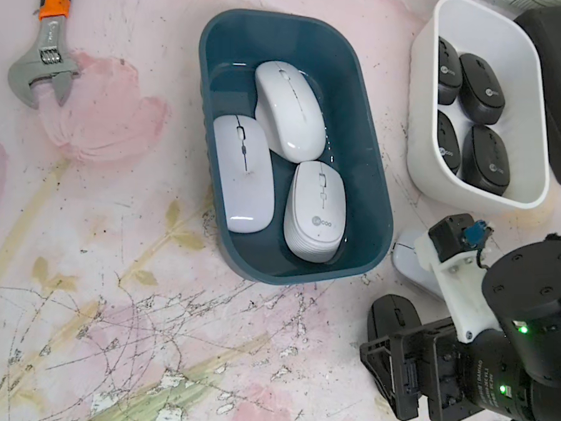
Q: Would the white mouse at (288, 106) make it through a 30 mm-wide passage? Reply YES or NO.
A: NO
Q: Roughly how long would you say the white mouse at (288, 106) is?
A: approximately 106 mm
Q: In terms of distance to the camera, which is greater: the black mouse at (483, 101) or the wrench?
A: the black mouse
